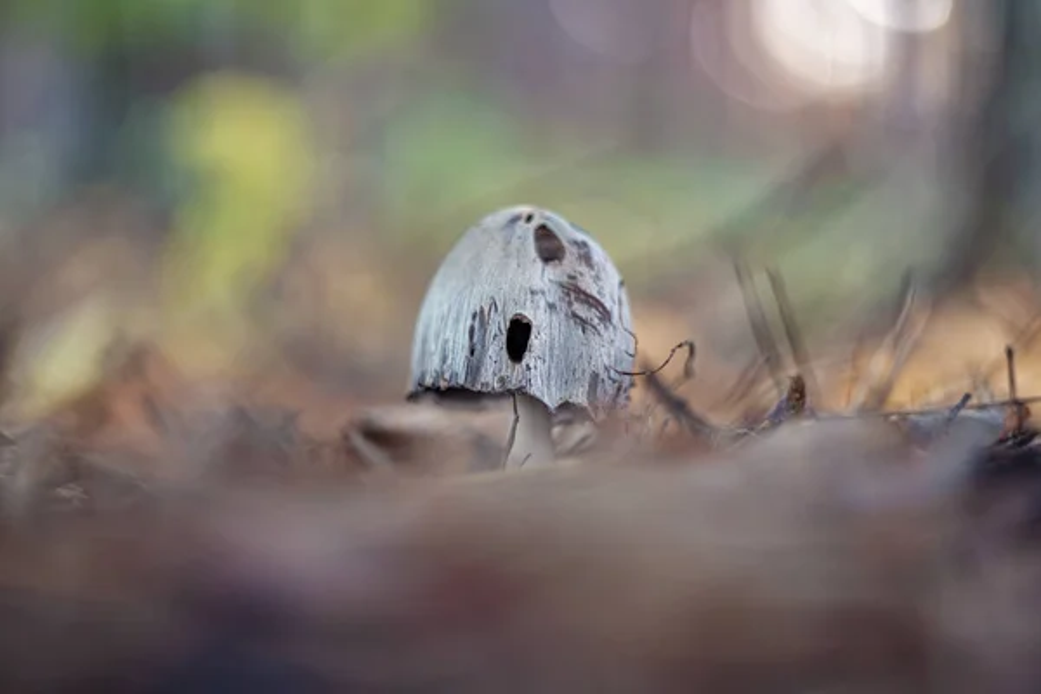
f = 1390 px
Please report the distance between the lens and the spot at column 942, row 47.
23.5 centimeters

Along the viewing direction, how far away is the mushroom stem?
28.3 centimeters

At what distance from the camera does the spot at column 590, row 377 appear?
27.4 centimeters

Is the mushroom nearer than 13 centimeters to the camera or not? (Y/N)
N

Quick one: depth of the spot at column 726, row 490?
15.6 centimeters

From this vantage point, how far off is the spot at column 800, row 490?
15.6 centimeters

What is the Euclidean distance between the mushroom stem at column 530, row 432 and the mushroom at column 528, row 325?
2.3 centimeters

